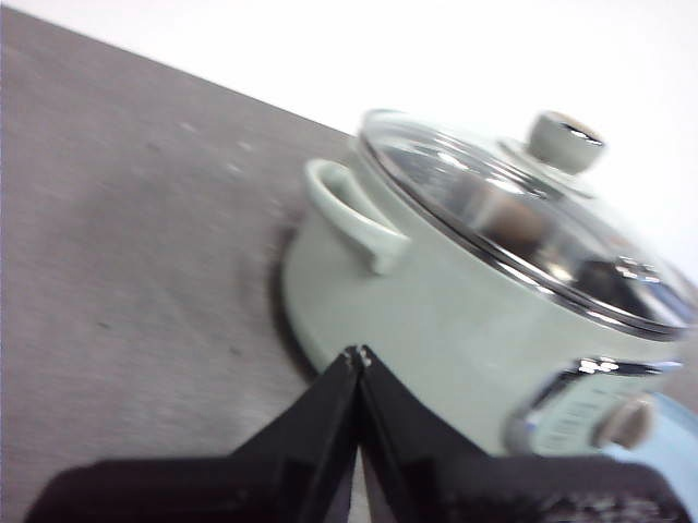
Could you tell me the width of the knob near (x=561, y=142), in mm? roughly 40 mm
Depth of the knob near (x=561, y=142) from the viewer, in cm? roughly 28.8 cm
